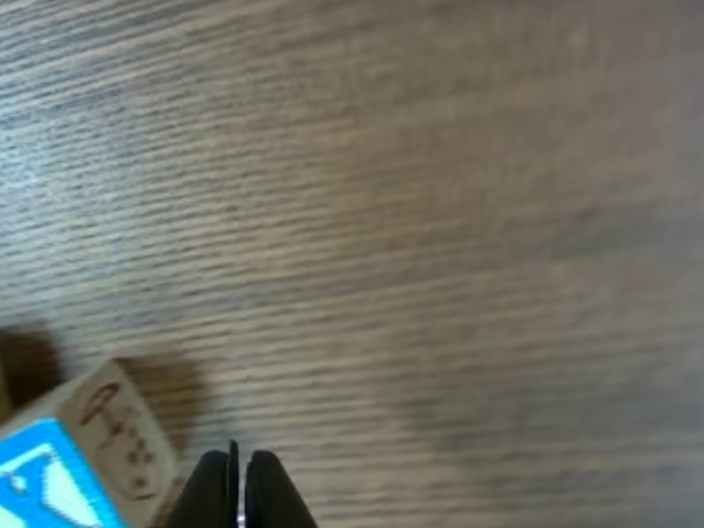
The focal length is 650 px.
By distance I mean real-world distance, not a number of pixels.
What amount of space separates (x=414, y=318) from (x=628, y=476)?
0.174 feet

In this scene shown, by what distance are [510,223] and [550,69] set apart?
0.096 feet

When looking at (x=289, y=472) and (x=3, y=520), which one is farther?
(x=289, y=472)

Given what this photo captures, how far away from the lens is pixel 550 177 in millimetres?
130

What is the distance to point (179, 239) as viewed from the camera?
0.133m

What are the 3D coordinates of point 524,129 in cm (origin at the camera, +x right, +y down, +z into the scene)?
(3.2, -2.5, 12.8)

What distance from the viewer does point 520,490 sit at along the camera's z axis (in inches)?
5.63

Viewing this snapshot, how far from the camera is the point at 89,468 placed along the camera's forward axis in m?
0.112

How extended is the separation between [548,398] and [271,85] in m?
0.083

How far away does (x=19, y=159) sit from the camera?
13.0 centimetres

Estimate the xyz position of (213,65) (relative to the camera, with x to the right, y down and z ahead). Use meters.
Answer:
(-0.028, -0.040, 0.126)

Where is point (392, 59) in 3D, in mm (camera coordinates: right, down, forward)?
(7, -39, 126)

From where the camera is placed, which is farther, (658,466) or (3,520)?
(658,466)

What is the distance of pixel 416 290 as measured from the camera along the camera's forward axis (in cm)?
13.5

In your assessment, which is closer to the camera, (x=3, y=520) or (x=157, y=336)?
(x=3, y=520)

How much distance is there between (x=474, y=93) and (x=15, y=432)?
0.106m

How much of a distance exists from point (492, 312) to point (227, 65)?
0.072 metres

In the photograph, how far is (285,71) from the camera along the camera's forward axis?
126 mm

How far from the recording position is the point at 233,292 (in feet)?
0.444

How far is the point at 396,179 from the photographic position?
0.130 meters

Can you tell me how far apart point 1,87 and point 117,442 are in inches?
3.09
